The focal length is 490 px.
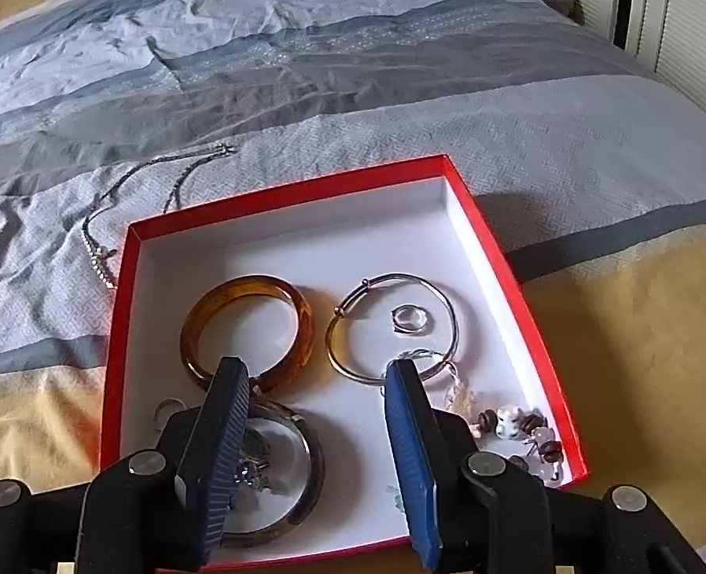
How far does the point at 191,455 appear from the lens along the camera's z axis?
0.082m

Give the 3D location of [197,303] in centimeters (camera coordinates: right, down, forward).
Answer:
(-8.9, 1.0, 27.0)

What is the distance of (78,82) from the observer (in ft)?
1.791

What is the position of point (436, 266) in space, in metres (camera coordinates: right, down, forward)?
(0.049, -0.012, 0.282)

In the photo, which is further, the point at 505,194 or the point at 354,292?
the point at 505,194

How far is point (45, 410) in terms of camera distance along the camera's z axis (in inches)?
9.31

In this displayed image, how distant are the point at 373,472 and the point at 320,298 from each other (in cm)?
10.5

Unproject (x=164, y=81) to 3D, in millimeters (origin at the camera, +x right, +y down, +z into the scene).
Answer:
(-215, -235, 491)

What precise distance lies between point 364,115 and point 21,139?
409 mm

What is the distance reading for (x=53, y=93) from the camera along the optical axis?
542 mm

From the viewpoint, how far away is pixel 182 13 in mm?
672

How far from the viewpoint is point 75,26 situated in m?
0.754

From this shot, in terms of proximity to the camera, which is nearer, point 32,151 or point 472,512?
point 472,512

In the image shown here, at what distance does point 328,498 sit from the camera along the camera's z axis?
0.682ft

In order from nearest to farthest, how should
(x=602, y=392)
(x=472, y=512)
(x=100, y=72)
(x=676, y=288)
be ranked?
(x=472, y=512) → (x=602, y=392) → (x=676, y=288) → (x=100, y=72)

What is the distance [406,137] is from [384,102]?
60 millimetres

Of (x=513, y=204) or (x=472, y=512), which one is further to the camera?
(x=513, y=204)

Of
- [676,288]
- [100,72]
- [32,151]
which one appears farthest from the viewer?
[100,72]

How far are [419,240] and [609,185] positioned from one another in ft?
0.492

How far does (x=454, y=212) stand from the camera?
291 mm

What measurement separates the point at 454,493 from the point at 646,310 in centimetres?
22.2

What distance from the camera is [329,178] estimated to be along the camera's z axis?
0.285 metres

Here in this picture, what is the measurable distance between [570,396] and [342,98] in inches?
12.10
